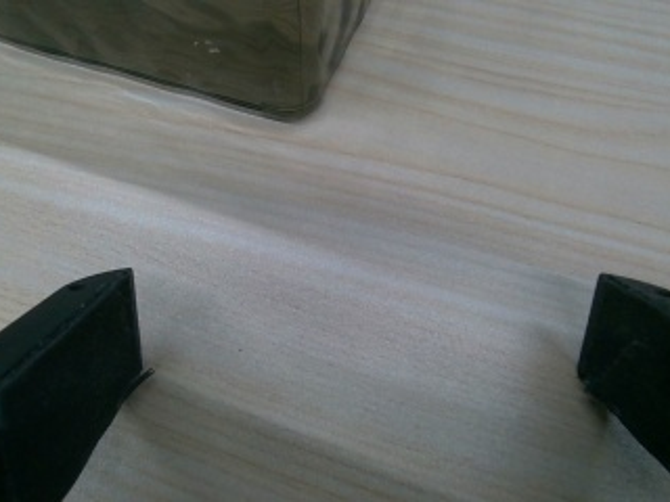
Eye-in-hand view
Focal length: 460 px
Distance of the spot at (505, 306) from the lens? Around 10.7 centimetres.
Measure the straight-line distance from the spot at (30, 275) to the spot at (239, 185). Around 5.4 centimetres.
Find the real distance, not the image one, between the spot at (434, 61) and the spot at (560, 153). Around 4.7 centimetres.
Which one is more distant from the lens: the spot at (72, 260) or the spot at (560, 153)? The spot at (560, 153).
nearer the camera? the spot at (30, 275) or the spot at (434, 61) The spot at (30, 275).
